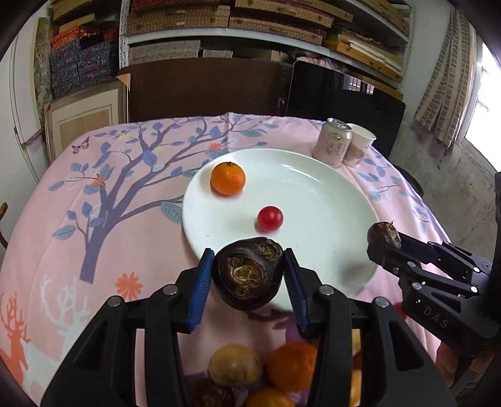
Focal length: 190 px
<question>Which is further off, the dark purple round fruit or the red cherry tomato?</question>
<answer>red cherry tomato</answer>
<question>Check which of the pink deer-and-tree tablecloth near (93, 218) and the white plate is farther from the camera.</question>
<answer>white plate</answer>
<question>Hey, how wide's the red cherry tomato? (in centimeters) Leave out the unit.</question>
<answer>3.1</answer>
